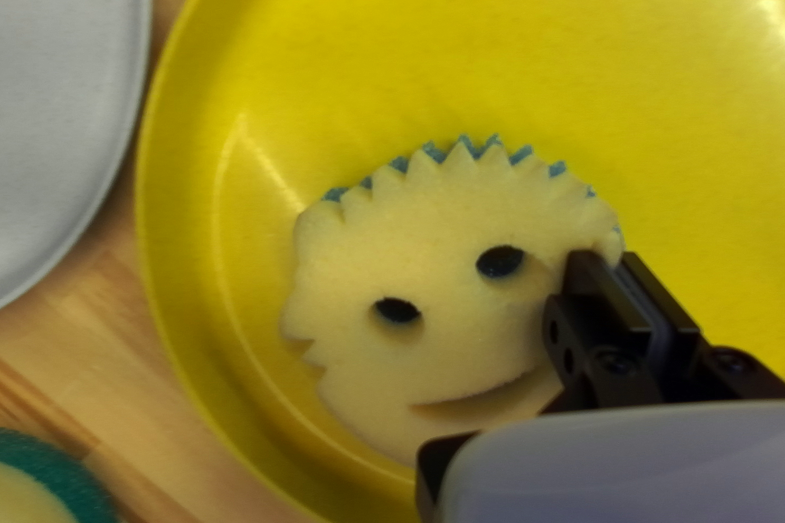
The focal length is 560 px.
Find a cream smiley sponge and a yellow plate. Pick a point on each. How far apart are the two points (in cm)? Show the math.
Cream smiley sponge: at (434, 246), depth ≈ 15.4 cm
Yellow plate: at (698, 100), depth ≈ 17.5 cm
Difference across the image ≈ 9.7 cm
Depth difference = 17.5 - 15.4 = 2.1 cm
Total distance = √(difference across the image² + depth difference²) = √(9.7² + 2.1²) = 9.9 cm
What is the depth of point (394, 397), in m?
0.176
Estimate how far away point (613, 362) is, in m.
0.113
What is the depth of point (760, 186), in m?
0.182
